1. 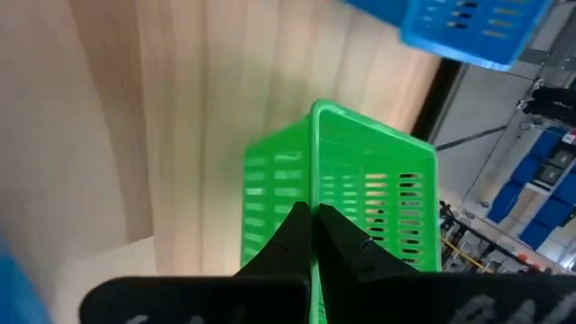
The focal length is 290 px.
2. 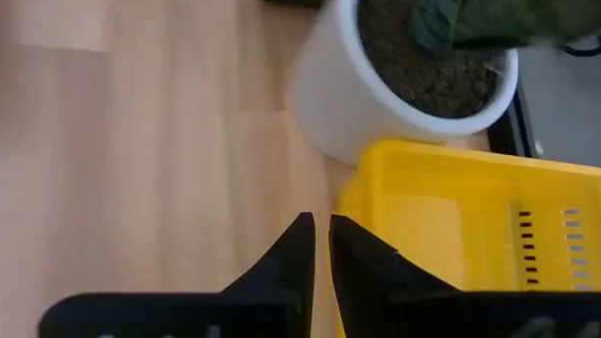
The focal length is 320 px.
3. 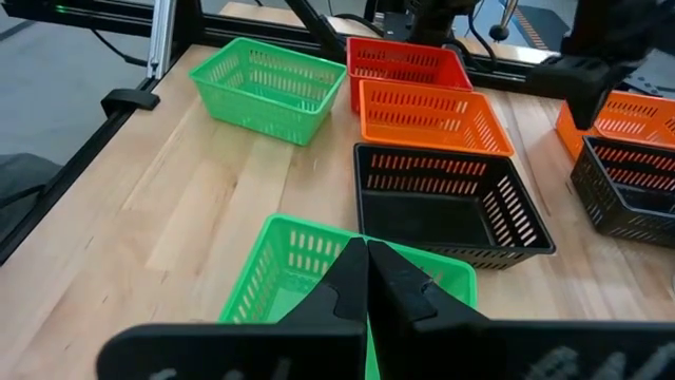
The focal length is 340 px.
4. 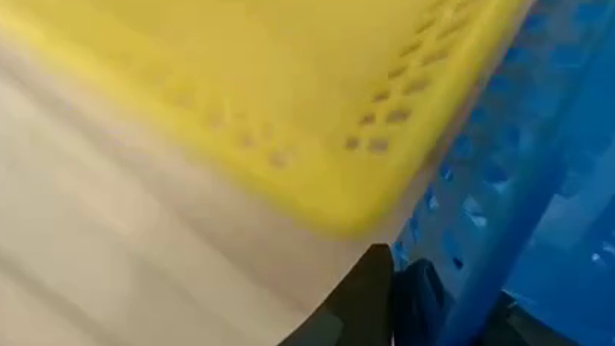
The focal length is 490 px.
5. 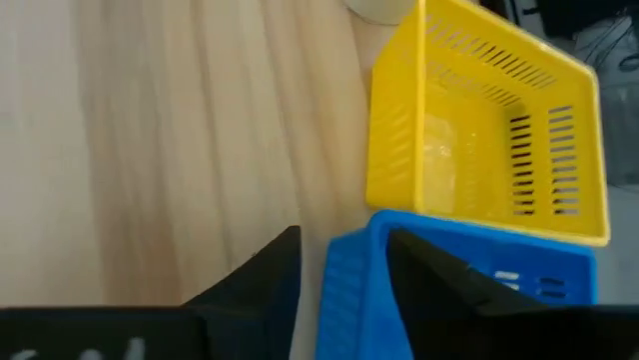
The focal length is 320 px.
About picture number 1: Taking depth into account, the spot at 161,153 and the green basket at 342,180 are 11.0 cm apart.
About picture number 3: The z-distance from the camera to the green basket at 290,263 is 27.2 cm.
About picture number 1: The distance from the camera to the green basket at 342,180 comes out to 18.9 cm.
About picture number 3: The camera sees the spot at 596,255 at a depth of 33.2 cm.
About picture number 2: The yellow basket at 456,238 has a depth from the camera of 20.7 cm.
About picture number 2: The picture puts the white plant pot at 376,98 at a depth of 12.7 cm.
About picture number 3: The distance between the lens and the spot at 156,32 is 44.0 cm.
